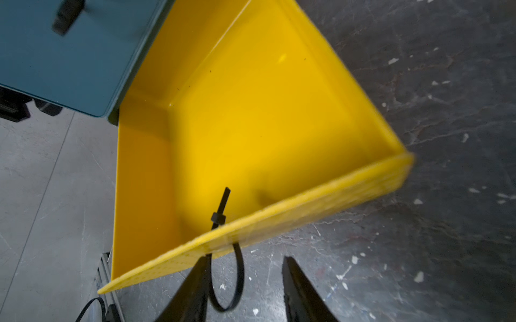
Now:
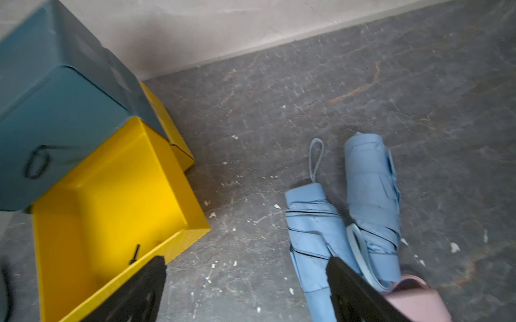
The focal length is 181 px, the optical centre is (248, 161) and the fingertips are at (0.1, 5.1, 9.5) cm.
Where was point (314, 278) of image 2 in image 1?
out of view
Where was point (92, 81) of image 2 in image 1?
out of view
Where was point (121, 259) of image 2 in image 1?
[206, 205]
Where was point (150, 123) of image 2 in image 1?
out of view
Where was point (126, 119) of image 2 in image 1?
out of view
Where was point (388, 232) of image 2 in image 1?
out of view
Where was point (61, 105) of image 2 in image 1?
out of view
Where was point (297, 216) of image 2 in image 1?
out of view
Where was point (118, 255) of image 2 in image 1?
[204, 199]
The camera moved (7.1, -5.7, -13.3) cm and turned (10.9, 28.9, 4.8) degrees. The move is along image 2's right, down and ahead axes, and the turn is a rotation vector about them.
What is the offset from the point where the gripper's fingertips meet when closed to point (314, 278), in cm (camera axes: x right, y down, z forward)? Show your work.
Match in image 1: out of view, so can't triangulate
Depth ≈ 21.1 cm
Right of the camera ≈ 7.7 cm
Down from the camera ≈ 12.8 cm
Offset = (right, down, depth) − fingertips = (7.7, 12.8, 21.1) − (0.1, 5.1, 9.5) = (7.6, 7.7, 11.6) cm
Is that point where the fingertips would close? no
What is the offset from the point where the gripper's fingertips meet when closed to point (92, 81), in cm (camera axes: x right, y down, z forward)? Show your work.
Match in image 1: out of view, so can't triangulate
Depth ≈ 18.6 cm
Right of the camera ≈ -16.1 cm
Down from the camera ≈ -7.7 cm
Offset = (right, down, depth) − fingertips = (-16.1, -7.7, 18.6) − (0.1, 5.1, 9.5) = (-16.2, -12.8, 9.1) cm
Is that point where the fingertips would close? no
